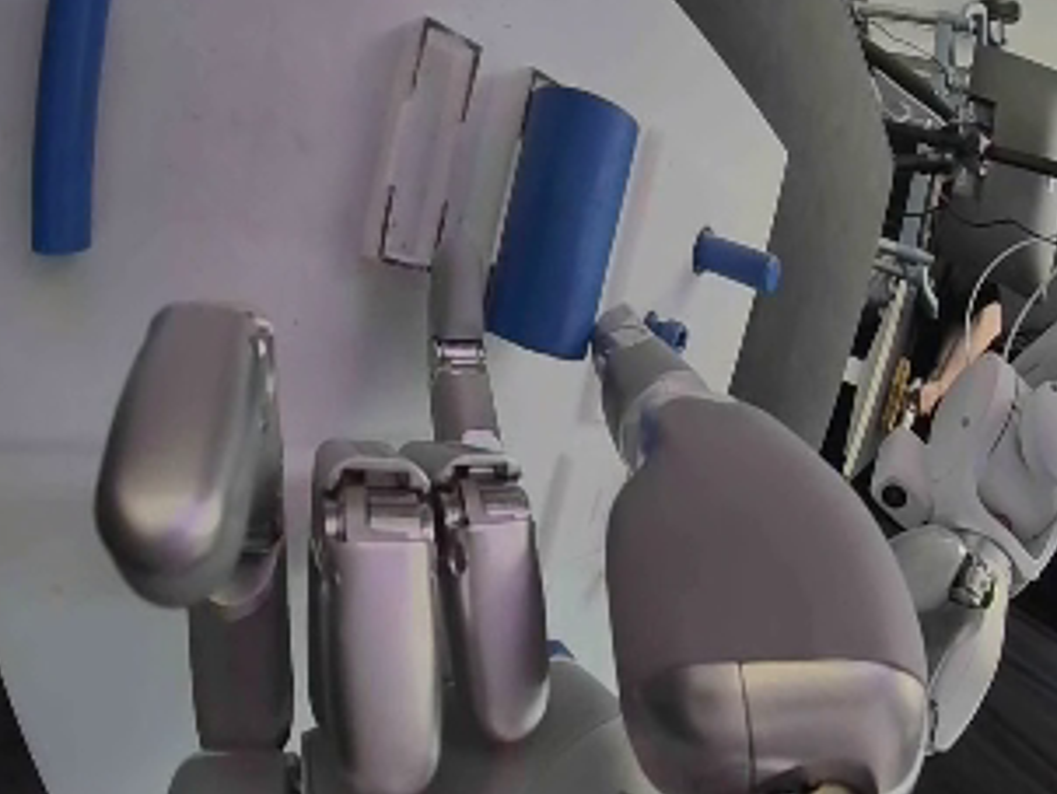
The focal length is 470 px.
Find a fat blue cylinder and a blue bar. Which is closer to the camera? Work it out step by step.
Fat blue cylinder: pixel (579, 148), depth ~ 12.1 cm
Blue bar: pixel (726, 257), depth ~ 21.9 cm
Comparison: 12.1 < 21.9
Closer to the camera: fat blue cylinder
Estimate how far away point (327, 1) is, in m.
0.099
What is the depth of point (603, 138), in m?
0.122
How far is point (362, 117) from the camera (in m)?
0.116
